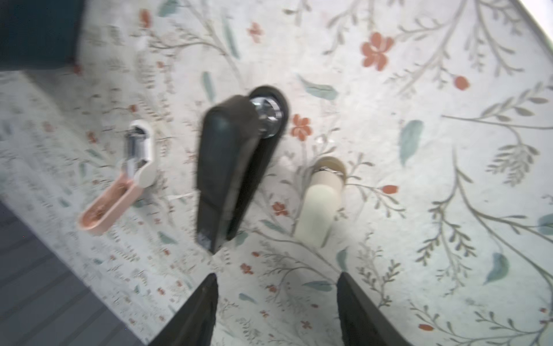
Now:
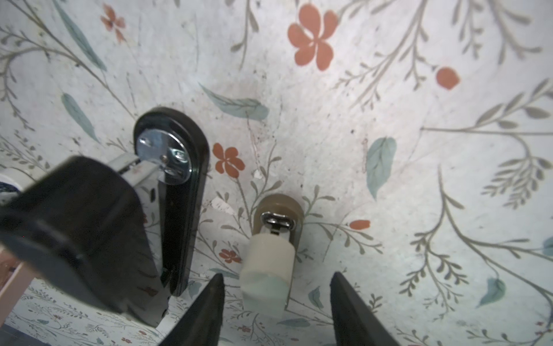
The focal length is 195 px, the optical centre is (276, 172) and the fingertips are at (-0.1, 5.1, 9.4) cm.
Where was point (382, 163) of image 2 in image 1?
[412, 139]
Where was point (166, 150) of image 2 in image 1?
[264, 112]
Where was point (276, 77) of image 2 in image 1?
[348, 72]
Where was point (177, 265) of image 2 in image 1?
[241, 206]
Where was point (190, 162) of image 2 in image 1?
[278, 122]
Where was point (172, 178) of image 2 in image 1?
[261, 133]
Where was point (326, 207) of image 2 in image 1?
[365, 171]
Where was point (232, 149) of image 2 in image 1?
[306, 119]
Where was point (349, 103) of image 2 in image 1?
[394, 94]
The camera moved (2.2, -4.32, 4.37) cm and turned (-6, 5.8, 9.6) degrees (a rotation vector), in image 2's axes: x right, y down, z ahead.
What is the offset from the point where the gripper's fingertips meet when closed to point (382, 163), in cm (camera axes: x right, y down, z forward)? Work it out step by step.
Same point in image 1: (412, 139)
Lens distortion: small
With the camera's turn undone = (412, 139) rotated by (6, -5.8, -9.6) degrees = (379, 100)
Disparity in y = 100 - 163 = -63 px
Pixels from centre = 100 - 172 = -72 px
Depth = (focal length * move down - pixels from centre * move ahead) / disparity = (195 * (-4.32) - (-72) * 4.37) / (-63) = (-842.4 - (-314.64)) / (-63) = -527.76 / (-63) = 8.4 cm
Right of the camera = (x - centre x) * depth / focal length = (382 - 276) * 8.4 / 195 = 4.6 cm
Down from the camera = (y - centre y) * depth / focal length = (163 - 172) * 8.4 / 195 = -0.4 cm
From the fingertips = (right, down, depth) - fingertips = (4.6, -0.4, 8.4) - (-0.1, 5.1, 9.4) = (4.7, -5.5, -1.0) cm
Between the fingers? no
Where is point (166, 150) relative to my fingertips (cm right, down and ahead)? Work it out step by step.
Same point in image 1: (264, 112)
Lens distortion: small
With the camera's turn undone = (264, 112) rotated by (6, -5.8, -9.6) degrees = (231, 93)
Disparity in x = 231 - 166 = 65 px
Pixels from centre = 231 - 276 = -45 px
Depth = (focal length * move right - pixels from centre * move ahead) / disparity = (195 * 2.2 - (-45) * 4.37) / 65 = (429 - (-196.65)) / 65 = 625.65 / 65 = 9.6 cm
Right of the camera = (x - centre x) * depth / focal length = (166 - 276) * 9.6 / 195 = -5.4 cm
Down from the camera = (y - centre y) * depth / focal length = (150 - 172) * 9.6 / 195 = -1.1 cm
From the fingertips = (right, down, depth) - fingertips = (-5.4, -1.1, 9.6) - (-0.1, 5.1, 9.4) = (-5.3, -6.2, 0.2) cm
Between the fingers? no
